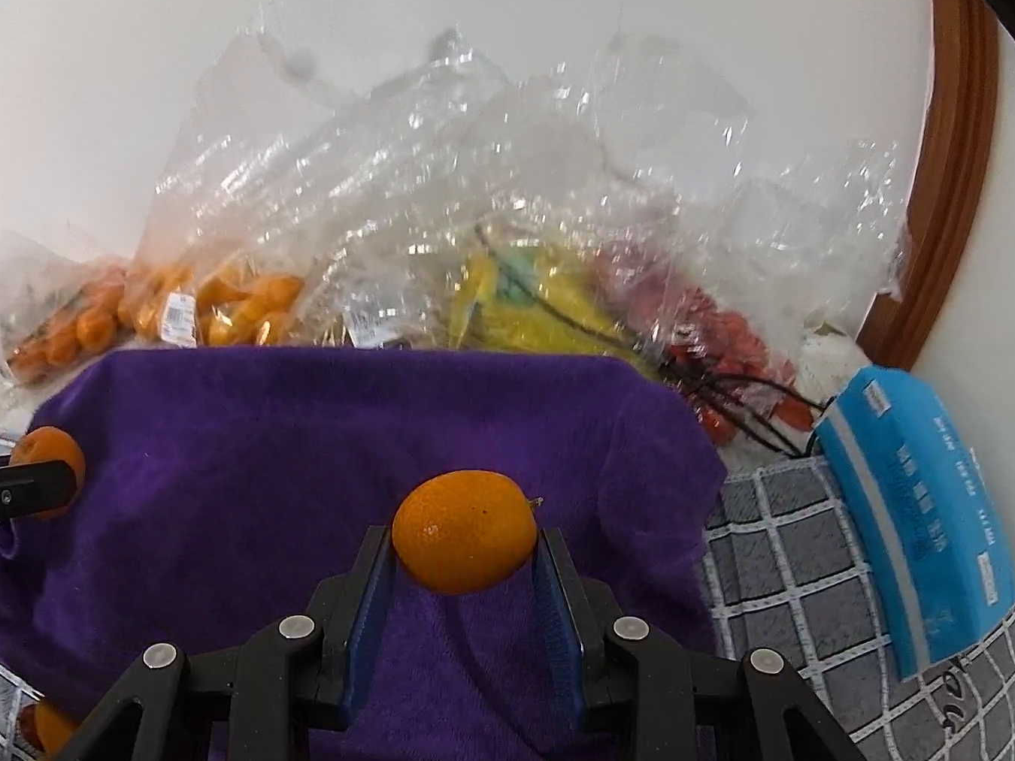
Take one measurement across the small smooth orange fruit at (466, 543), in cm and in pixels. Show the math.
Actual size ≈ 3.0 cm
Opposite edges: (447, 474), (480, 589)
Size in the image = √((480 - 447)² + (589 - 474)²) = 120 px
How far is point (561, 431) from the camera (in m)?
0.23
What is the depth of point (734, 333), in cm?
25.0
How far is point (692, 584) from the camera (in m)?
0.12
